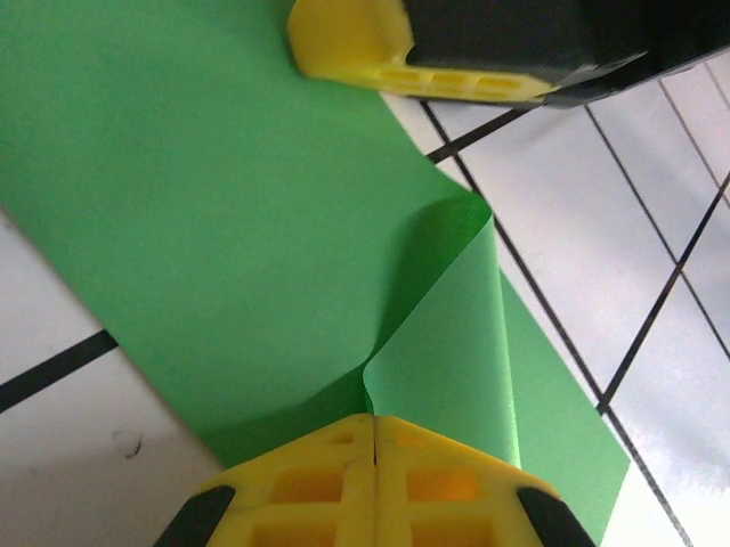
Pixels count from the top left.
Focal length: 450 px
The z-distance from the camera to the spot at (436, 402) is 105 mm.
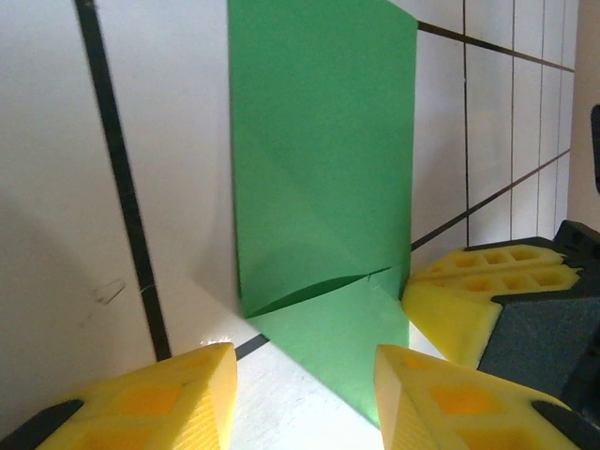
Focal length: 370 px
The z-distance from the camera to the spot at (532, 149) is 339 mm.
